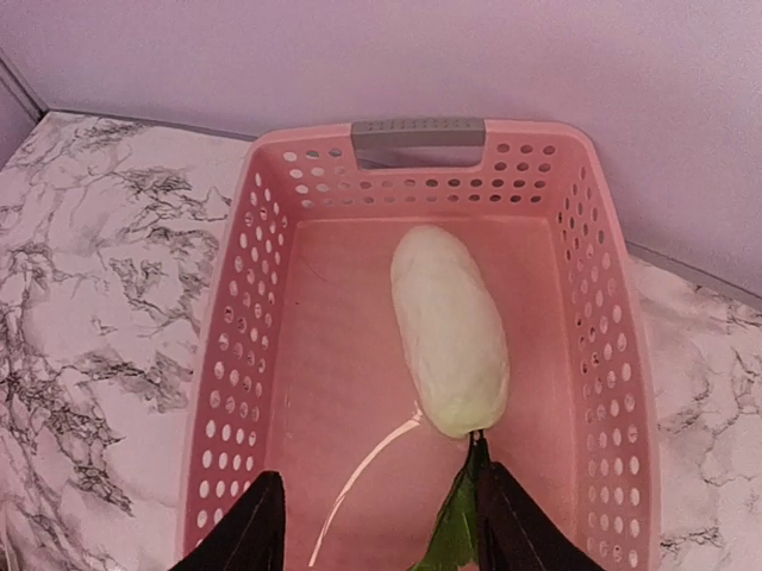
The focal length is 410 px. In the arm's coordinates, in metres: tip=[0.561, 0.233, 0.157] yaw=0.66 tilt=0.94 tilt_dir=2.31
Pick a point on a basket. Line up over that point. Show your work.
Basket: pixel (238, 297)
Going straight down, the gripper lands at: (400, 485)
Gap right in the image ≈ -0.081 m
Gap up in the image ≈ 0.096 m
Image right, in the arm's axes = (cos(yaw), sin(yaw)) = (cos(0.66), sin(0.66)) = (0.790, 0.613)
Image up, in the arm's axes = (-sin(yaw), cos(yaw)) = (-0.613, 0.790)
Move = gap right * image right + gap up * image up = -0.081 * (0.790, 0.613) + 0.096 * (-0.613, 0.790) = (-0.123, 0.026) m
New position = tip + move = (0.561, 0.233) + (-0.123, 0.026) = (0.438, 0.259) m
Distance to move = sqrt((-0.123)^2 + 0.026^2) = 0.126 m
Lined up before moving (within 0.02 m)? 0.126 >= 0.02, so no
